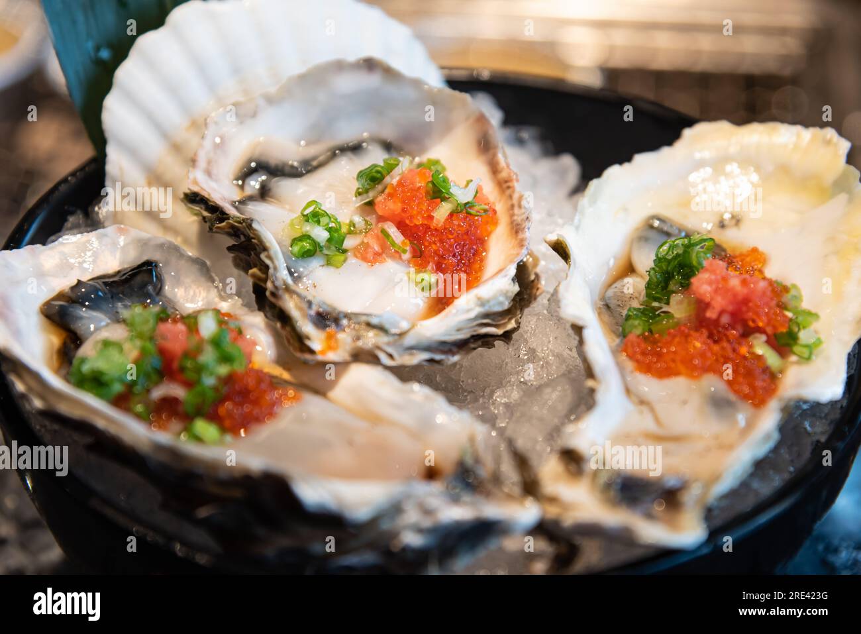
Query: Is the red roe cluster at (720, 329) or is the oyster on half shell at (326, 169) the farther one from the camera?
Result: the oyster on half shell
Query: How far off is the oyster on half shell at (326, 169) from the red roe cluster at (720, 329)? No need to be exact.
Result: 0.11 meters
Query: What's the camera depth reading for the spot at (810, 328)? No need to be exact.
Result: 0.25 meters
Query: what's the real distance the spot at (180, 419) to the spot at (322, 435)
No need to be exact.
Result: 0.03 meters
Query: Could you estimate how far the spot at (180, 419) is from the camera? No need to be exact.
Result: 0.23 meters
